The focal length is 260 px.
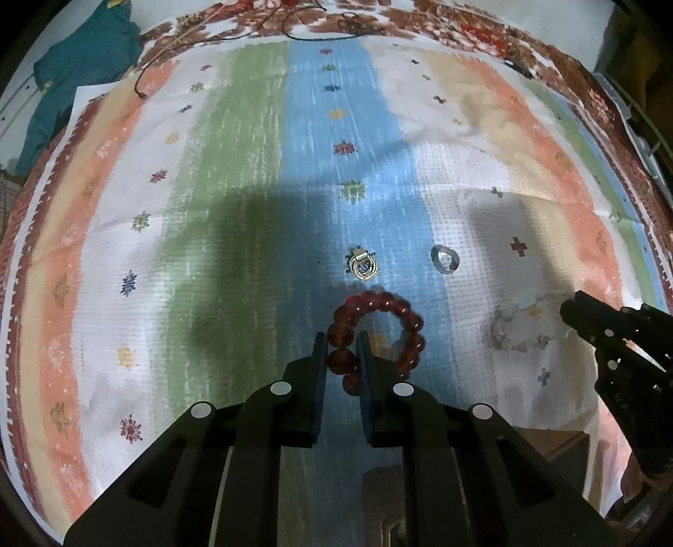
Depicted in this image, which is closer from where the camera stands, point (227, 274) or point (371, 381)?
point (371, 381)

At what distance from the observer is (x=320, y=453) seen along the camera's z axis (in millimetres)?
133

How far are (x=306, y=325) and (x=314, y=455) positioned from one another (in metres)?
0.085

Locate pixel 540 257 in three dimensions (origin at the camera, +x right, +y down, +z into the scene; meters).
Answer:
(0.185, -0.019, 0.188)

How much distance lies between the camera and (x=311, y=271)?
175mm

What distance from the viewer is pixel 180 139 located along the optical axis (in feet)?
0.700

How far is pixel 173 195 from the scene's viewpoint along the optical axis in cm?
18.8

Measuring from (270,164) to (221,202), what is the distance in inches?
2.13

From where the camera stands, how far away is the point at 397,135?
22.3 cm

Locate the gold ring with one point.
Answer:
(361,266)

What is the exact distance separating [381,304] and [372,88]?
272 mm

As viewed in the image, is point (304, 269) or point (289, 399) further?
point (304, 269)

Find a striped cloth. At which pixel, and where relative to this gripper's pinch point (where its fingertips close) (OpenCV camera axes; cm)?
(236,177), offset (-9.0, -12.1, 6.8)

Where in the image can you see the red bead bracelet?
(378,332)

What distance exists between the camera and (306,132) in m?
0.221

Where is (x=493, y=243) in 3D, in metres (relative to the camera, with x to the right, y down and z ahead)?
(0.127, -0.028, 0.188)

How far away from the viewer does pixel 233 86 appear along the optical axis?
0.249 meters

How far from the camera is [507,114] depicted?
26.8 centimetres

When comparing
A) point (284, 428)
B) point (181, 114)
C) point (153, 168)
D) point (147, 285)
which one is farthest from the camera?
point (181, 114)

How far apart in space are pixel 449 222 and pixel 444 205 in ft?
0.055
